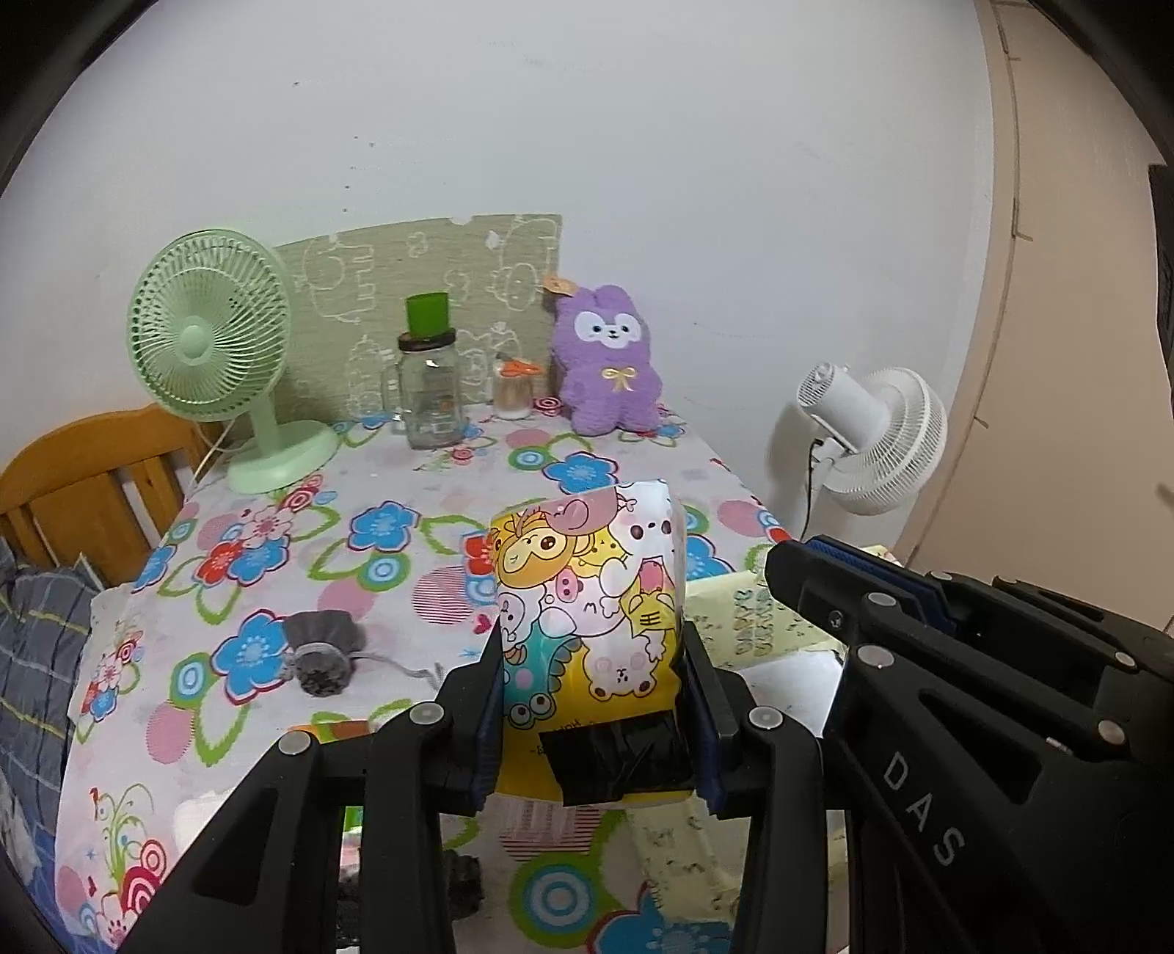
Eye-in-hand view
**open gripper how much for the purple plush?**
around 11.6cm

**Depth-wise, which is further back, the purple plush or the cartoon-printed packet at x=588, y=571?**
the purple plush

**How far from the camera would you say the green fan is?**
around 31.1cm

